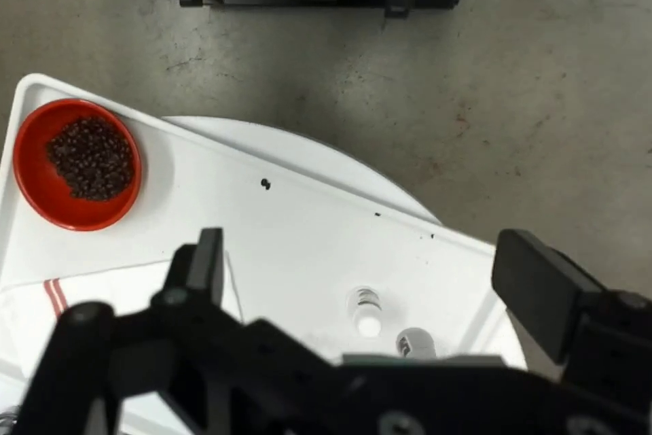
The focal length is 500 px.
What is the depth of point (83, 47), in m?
1.40
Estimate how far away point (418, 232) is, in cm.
60.9
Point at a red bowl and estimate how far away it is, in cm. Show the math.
Pixel: (39, 173)
Opposite edges: (64, 228), (91, 102)
Apparent size = √((91 - 64)² + (228 - 102)²) = 129 px
Physical size ≈ 16.2 cm
Distance = focal length · physical size / apparent size = 500 · 16.2 / 129 = 62.8 cm
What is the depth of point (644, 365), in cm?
8.8
